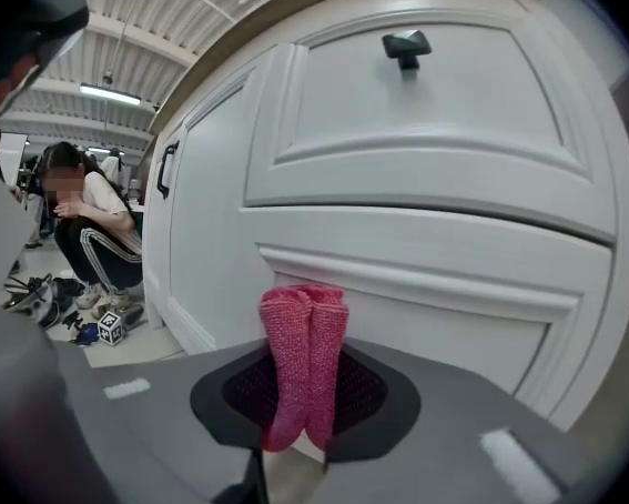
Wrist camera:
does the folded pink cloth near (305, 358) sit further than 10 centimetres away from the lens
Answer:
no
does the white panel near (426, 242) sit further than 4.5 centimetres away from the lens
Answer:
yes
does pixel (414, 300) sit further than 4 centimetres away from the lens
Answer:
yes
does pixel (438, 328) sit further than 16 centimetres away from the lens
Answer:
no
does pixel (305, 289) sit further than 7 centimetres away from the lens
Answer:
yes
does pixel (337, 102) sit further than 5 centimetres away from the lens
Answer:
yes
